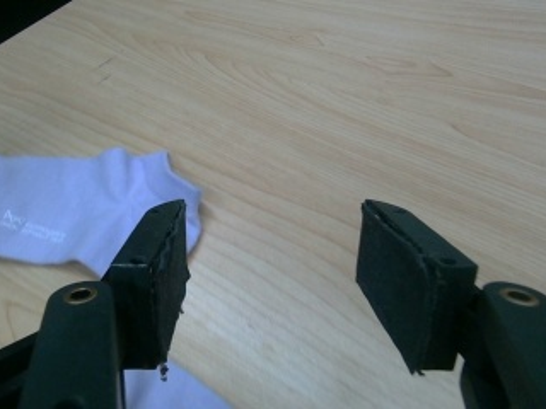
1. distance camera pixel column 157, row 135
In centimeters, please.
25.6cm.
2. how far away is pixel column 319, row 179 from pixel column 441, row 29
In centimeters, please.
18.0cm.
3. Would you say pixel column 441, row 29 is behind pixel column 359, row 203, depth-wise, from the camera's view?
Yes.
